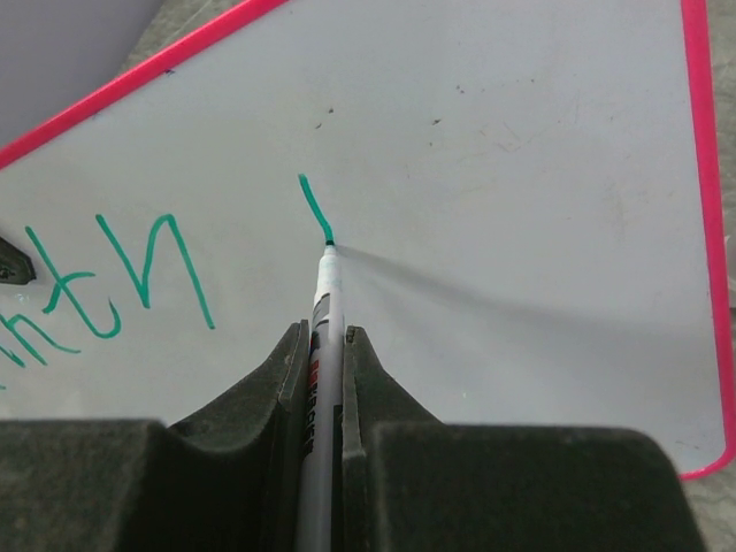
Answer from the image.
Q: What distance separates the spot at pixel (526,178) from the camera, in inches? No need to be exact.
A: 7 in
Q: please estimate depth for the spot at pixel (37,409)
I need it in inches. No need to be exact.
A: 11 in
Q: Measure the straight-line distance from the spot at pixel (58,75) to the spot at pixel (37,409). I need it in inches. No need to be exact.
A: 21 in
